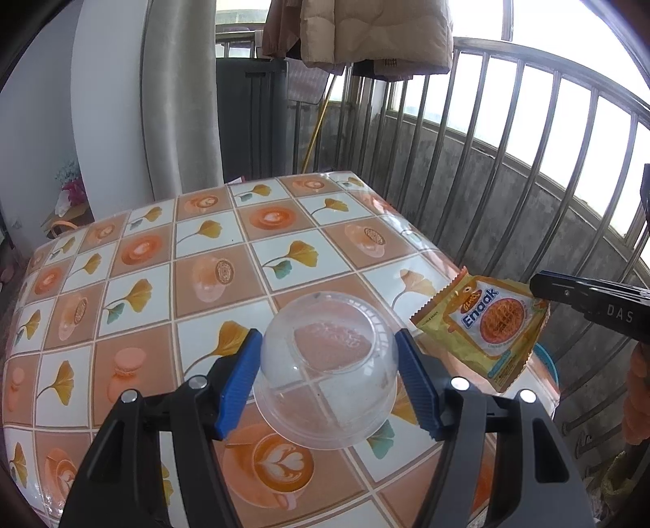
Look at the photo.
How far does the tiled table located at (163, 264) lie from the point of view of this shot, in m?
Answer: 0.255 m
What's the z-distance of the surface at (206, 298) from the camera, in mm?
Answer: 227 mm
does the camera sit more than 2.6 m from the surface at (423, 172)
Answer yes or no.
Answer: no
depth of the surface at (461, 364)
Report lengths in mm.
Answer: 197 mm
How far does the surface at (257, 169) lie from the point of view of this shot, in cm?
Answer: 89.6 cm
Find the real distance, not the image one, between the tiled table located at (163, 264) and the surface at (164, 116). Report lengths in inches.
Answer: 23.5 in
